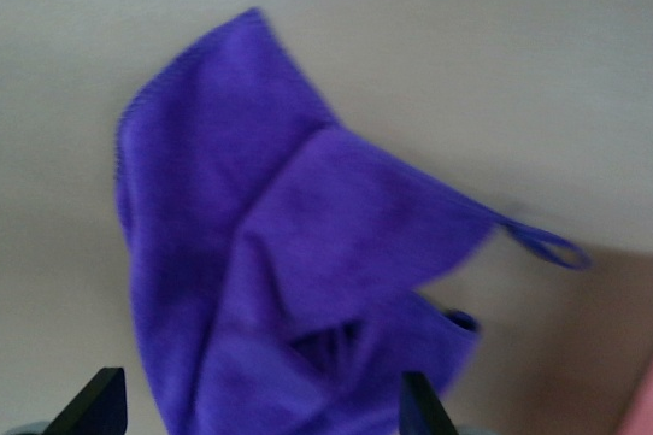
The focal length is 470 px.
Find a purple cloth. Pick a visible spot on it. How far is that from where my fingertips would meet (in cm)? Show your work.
Where the fingertips would meet: at (267, 380), depth ≈ 16.4 cm
Purple cloth: at (283, 239), depth ≈ 22.2 cm
Forward = object depth - fingertip depth = 22.2 - 16.4 = 5.8 cm
Right of the fingertips ≈ 0.4 cm
Down from the fingertips ≈ -4.6 cm
Total distance = √(forward² + right² + down²) = √(5.8² + 0.4² + (-4.6)²) = 7.4 cm
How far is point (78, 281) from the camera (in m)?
0.251
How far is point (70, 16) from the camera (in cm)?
21.4
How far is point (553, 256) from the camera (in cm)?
23.2
